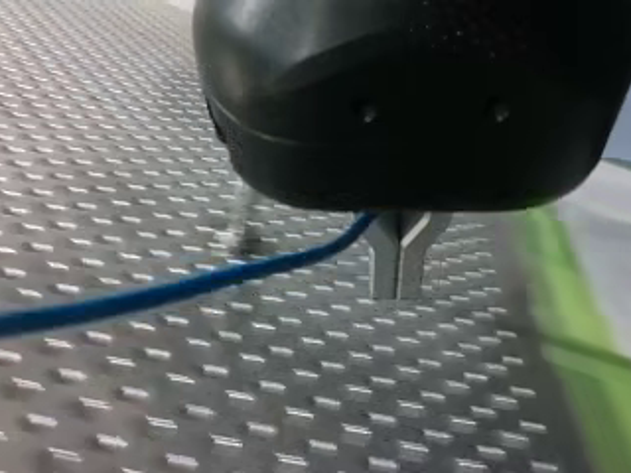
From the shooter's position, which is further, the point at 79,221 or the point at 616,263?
the point at 616,263

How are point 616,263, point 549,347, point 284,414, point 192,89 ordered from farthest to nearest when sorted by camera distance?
point 192,89
point 616,263
point 549,347
point 284,414

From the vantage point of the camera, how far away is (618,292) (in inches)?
14.18

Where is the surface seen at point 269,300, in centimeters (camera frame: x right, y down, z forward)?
(-2.0, 2.7, 25.4)

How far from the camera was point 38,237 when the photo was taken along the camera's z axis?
25.0 cm

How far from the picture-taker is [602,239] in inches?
17.25

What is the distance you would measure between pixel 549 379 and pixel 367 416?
9.7 cm

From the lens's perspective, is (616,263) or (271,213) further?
(616,263)

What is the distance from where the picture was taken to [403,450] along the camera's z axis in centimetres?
19.7

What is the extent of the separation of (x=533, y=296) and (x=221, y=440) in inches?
8.01

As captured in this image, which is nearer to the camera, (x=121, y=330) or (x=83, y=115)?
(x=121, y=330)

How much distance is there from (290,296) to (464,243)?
0.139m

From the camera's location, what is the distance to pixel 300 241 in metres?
0.305

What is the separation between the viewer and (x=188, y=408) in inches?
7.51

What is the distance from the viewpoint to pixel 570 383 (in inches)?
10.16

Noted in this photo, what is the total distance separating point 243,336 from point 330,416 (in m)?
0.048

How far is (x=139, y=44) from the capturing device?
0.523 meters

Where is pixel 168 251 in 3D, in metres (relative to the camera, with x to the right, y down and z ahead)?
(-0.064, 0.007, 0.266)

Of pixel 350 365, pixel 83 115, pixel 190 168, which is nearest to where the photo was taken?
pixel 350 365

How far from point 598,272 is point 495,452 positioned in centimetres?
21.4

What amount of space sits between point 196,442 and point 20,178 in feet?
0.566

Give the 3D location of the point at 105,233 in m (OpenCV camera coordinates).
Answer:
(-0.090, -0.001, 0.265)

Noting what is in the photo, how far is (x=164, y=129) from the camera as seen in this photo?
1.268 ft
